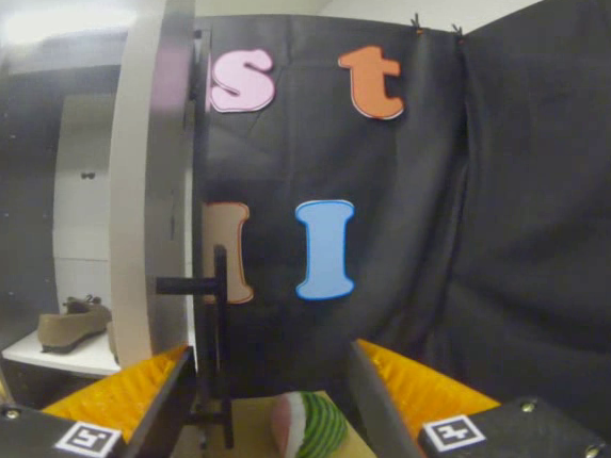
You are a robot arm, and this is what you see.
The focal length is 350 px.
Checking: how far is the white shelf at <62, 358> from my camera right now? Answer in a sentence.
The scene depth at the white shelf at <62, 358> is 42.7 cm.

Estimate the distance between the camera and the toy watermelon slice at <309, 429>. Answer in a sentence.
The distance between the lens and the toy watermelon slice at <309, 429> is 59.5 cm.

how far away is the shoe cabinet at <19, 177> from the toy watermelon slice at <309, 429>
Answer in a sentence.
The estimated distance from the shoe cabinet at <19, 177> to the toy watermelon slice at <309, 429> is 79.7 cm.

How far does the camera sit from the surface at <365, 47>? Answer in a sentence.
The depth of the surface at <365, 47> is 87.9 cm.

